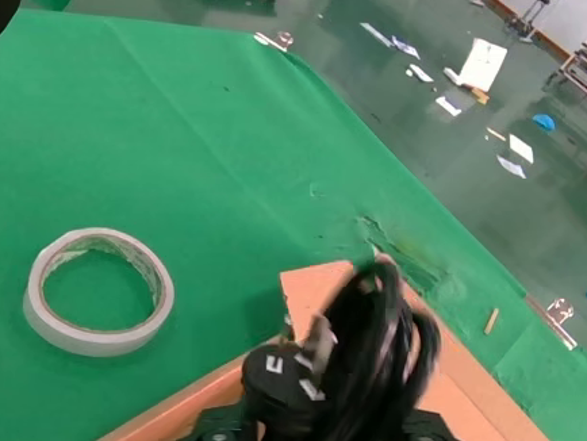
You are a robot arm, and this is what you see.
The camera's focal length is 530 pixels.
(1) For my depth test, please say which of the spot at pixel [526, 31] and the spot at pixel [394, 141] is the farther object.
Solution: As for the spot at pixel [526, 31] and the spot at pixel [394, 141], the farther away is the spot at pixel [526, 31].
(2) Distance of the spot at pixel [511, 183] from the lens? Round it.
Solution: Along the camera's viewing axis, the spot at pixel [511, 183] is 2.9 m out.
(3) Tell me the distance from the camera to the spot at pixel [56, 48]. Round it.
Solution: The estimated depth of the spot at pixel [56, 48] from the camera is 0.5 m.
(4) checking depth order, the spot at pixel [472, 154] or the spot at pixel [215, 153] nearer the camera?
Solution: Of the spot at pixel [472, 154] and the spot at pixel [215, 153], the lower depth value goes to the spot at pixel [215, 153].
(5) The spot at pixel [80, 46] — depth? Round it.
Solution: The spot at pixel [80, 46] lies at roughly 0.5 m from the camera.
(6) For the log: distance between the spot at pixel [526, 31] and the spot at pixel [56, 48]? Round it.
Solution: distance from the spot at pixel [526, 31] to the spot at pixel [56, 48] is roughly 7.0 m
